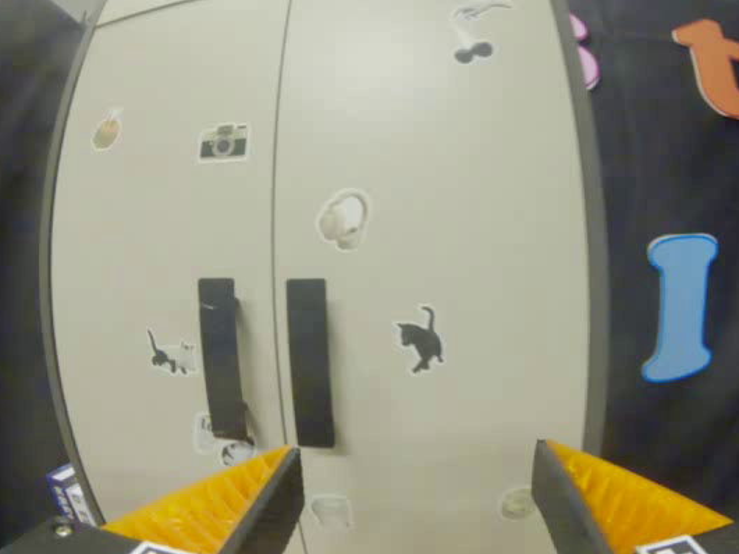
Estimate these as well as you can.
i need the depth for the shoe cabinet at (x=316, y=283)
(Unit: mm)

338 mm

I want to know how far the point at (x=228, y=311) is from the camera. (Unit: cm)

34.6 cm

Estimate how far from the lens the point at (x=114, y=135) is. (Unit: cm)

38.7 cm

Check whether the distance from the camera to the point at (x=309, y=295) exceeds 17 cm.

yes

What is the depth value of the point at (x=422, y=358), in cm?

35.4 cm

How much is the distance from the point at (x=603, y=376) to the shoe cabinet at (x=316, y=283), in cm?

25.4 cm

